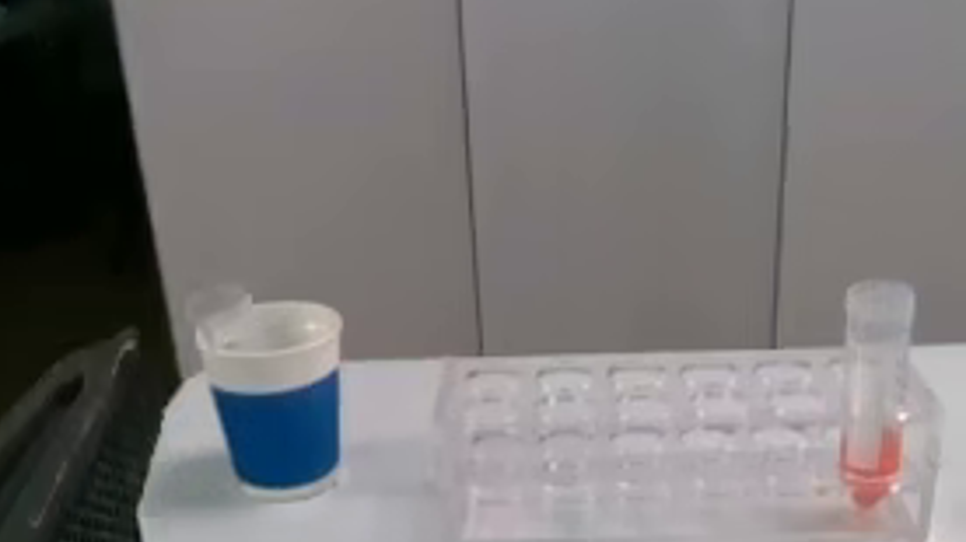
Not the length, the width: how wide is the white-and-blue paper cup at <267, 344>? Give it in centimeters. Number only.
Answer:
6.4
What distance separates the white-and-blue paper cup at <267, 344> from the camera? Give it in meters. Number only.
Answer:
0.621
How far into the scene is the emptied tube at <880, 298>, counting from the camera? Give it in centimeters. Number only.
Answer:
51.8
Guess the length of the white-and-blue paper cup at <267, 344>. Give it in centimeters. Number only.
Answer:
10.6
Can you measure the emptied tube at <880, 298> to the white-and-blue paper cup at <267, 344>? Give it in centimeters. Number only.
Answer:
31.7
